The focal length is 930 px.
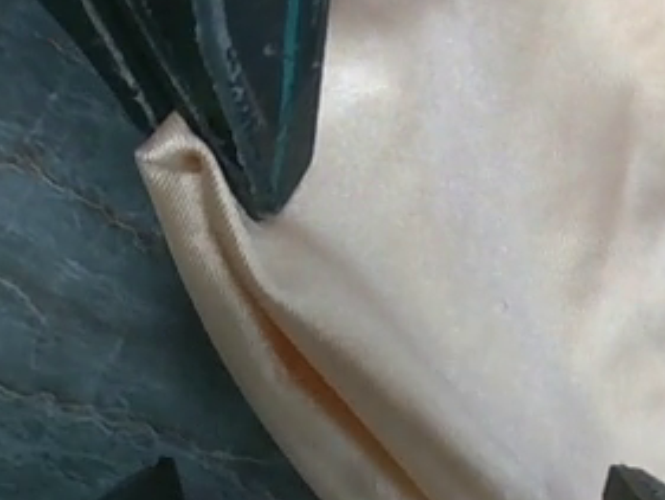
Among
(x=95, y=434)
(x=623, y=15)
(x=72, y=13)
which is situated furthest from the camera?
(x=623, y=15)

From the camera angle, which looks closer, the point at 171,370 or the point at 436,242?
the point at 171,370

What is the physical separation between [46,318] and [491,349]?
0.292ft

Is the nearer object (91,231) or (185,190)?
(185,190)

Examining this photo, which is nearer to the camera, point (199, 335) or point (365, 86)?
point (199, 335)

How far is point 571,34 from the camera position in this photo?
22.0cm

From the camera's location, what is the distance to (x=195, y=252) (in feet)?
0.435

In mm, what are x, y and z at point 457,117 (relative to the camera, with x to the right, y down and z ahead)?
(27, -28, 201)

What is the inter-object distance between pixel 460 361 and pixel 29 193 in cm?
8.7

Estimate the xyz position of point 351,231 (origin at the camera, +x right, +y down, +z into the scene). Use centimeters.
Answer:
(0.4, -0.3, 18.0)

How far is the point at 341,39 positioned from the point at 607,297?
0.277 ft

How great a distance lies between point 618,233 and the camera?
0.218 metres

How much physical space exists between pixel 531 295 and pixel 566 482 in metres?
0.041

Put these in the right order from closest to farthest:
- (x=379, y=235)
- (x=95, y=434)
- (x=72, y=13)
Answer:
(x=72, y=13) < (x=95, y=434) < (x=379, y=235)

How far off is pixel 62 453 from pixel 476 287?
0.089m

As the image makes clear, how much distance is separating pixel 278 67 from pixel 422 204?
79 mm

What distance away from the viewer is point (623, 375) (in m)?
0.211

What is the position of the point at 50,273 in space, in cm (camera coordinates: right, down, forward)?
(-4.6, 0.4, 15.8)

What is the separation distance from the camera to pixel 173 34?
4.15 inches

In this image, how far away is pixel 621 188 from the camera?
0.724ft

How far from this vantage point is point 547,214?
8.18 inches

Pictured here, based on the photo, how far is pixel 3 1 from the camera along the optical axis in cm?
16.2

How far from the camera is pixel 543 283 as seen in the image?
0.203m
